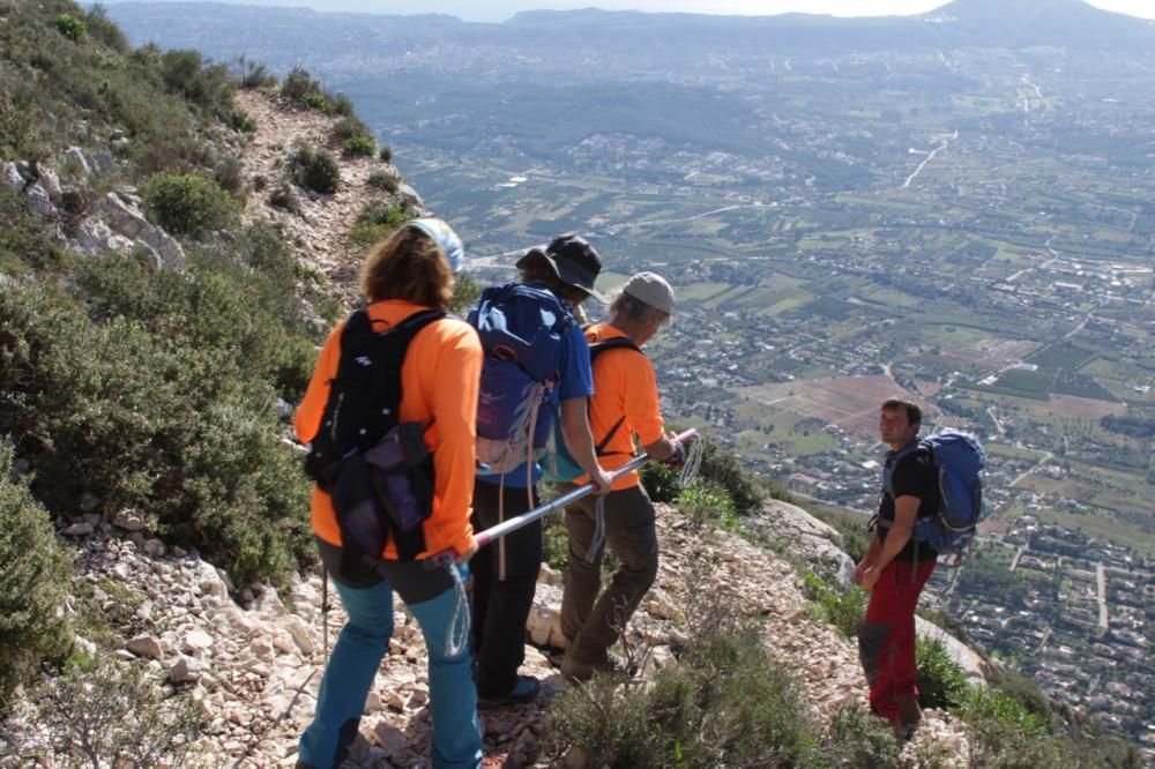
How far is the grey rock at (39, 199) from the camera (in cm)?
777.7
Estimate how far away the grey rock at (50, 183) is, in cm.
809.4
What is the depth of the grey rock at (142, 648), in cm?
361.9
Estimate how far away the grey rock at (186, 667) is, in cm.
355.5
